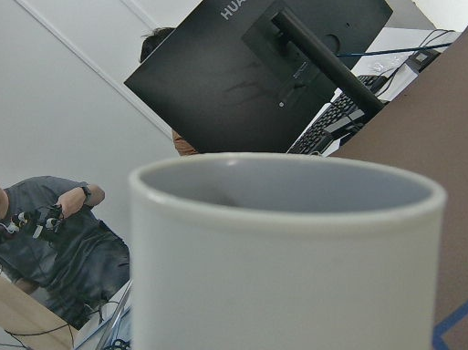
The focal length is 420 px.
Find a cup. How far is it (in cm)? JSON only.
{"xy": [272, 252], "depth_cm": 9.3}
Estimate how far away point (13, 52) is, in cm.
249.0
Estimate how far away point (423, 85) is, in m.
0.657
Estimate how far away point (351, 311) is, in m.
0.097
